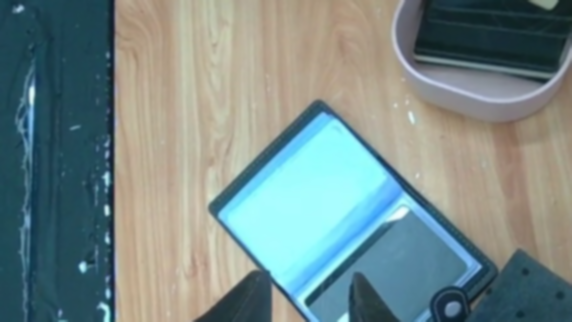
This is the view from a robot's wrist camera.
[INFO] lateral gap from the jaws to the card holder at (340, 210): 14 mm right
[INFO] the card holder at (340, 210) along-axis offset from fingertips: 140 mm
